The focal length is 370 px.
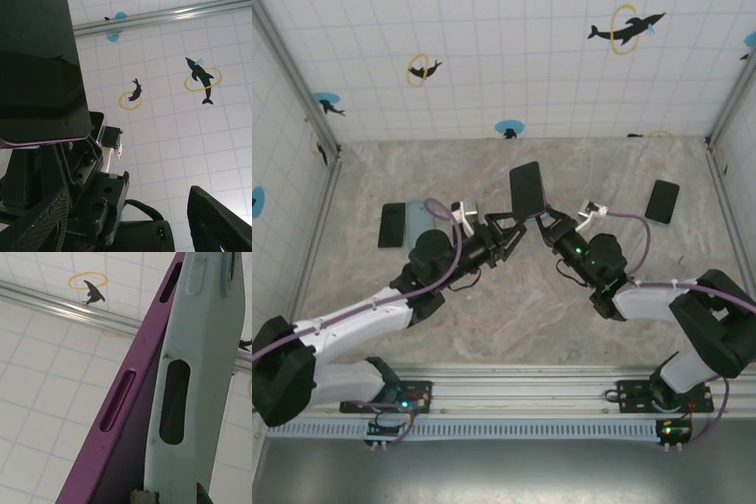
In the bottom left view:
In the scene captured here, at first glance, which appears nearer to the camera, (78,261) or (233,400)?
(78,261)

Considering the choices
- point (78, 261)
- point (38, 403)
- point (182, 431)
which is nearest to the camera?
point (182, 431)

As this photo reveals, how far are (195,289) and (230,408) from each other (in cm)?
73.5

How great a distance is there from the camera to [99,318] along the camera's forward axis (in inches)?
33.53

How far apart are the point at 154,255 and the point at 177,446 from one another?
0.621 metres

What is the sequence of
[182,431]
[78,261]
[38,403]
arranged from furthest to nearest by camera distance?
[38,403], [78,261], [182,431]

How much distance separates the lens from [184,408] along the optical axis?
0.082 meters

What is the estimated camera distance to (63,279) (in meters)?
0.804

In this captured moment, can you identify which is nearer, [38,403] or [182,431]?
[182,431]

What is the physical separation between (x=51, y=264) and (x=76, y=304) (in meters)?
0.116

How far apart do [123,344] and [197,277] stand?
2.487 ft

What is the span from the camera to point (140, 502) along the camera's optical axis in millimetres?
76

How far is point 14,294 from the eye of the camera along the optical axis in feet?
2.870

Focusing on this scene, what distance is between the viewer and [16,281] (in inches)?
34.34

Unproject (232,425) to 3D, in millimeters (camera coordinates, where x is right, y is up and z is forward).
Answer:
(232, -104, 775)

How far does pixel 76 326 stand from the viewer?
0.872 metres

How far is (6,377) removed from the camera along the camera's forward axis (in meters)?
0.816

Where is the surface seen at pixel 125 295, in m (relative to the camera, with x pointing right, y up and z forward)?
(0.000, 0.176, 0.781)

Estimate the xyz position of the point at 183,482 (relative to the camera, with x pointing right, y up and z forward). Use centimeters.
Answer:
(1.2, -2.2, 7.6)

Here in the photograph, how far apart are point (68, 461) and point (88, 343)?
27.1cm

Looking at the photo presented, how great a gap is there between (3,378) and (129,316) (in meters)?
0.307

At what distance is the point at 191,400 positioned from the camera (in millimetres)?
83
